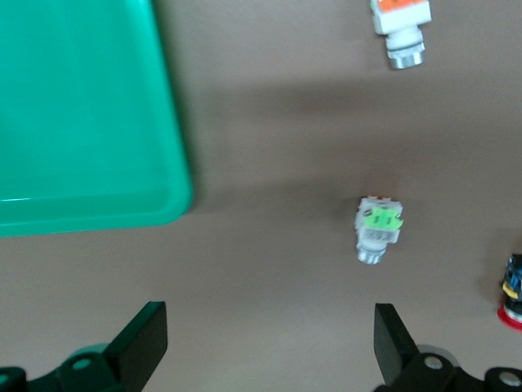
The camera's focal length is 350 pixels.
> side-to-side offset of the green tray at x=92, y=219 from fingertips
Give it in centimetres.
left 17.7
> Which direction and how far sideways to align the fingertips with the red mushroom cap at x=519, y=324? Give it in centimetres.
right 24.9
> Quick check: fingertips to the green tray at x=92, y=219, along the approach axis, how far? Give it in centimetres.
16.2
